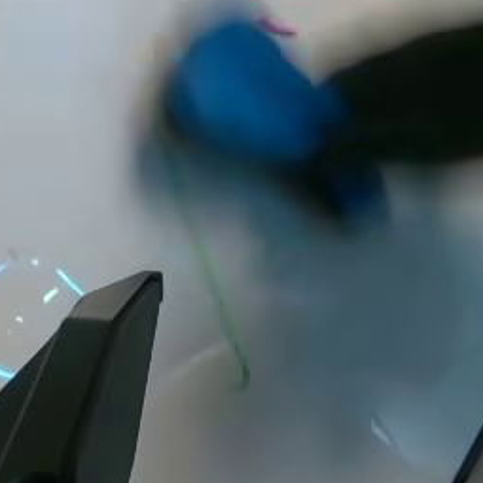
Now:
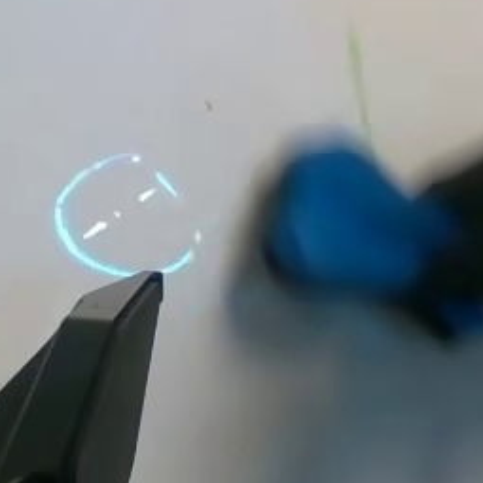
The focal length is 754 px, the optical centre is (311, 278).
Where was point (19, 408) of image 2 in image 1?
on the gripper
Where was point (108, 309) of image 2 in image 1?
on the gripper
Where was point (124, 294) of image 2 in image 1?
on the gripper
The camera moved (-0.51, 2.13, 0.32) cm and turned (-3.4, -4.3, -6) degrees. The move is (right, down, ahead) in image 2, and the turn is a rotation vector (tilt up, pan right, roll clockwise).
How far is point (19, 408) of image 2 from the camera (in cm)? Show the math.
Same point in image 1: it moves with the camera, so can't triangulate
Depth by eye: about 8.5 cm
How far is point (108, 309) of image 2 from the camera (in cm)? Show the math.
Same point in image 1: it moves with the camera, so can't triangulate
Depth by eye: about 10.3 cm
